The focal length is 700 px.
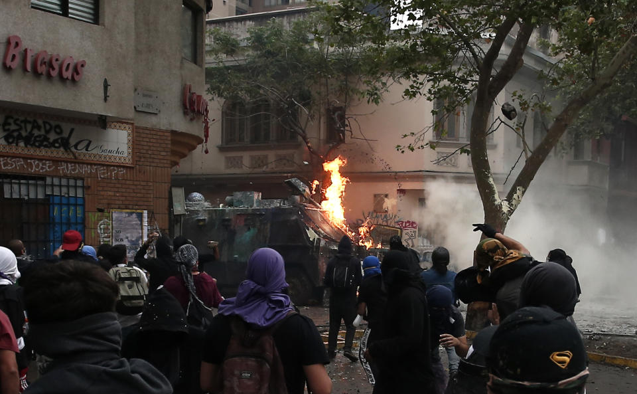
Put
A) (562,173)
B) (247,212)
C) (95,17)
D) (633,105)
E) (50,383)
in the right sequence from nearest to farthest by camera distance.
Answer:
(50,383), (95,17), (247,212), (633,105), (562,173)

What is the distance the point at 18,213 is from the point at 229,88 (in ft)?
47.4

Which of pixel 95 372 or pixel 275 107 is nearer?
pixel 95 372

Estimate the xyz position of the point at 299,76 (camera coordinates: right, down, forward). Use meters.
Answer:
(-0.65, -4.15, 23.95)

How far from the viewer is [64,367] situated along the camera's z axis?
2.14 m

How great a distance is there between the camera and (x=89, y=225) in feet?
36.7

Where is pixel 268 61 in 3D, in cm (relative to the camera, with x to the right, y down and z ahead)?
(-174, -469, 2414)

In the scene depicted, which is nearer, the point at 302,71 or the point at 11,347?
the point at 11,347

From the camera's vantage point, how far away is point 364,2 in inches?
446

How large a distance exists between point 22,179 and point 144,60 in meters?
2.92

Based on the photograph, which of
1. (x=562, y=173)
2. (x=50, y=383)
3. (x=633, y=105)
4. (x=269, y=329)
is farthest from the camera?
(x=562, y=173)

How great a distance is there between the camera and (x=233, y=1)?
39250mm

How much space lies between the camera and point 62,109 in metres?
10.3

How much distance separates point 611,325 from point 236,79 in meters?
15.1

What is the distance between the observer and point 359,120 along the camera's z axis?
25.2m

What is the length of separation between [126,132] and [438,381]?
8114 millimetres

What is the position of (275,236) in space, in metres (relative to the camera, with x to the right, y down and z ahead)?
(-0.96, 0.88, 15.31)

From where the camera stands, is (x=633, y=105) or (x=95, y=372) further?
(x=633, y=105)

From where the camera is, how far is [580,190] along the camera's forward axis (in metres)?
27.9

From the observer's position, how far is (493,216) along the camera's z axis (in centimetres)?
1092

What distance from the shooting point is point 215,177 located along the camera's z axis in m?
27.2

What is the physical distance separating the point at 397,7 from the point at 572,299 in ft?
26.6

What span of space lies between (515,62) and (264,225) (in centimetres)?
692
